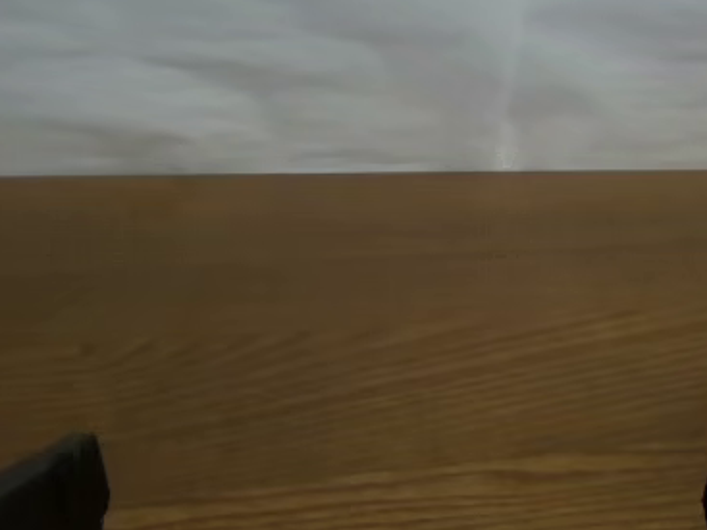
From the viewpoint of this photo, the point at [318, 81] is 23.6 inches away.
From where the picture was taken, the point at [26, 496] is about 3.3 inches away.
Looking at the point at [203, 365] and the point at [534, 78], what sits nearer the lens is the point at [203, 365].
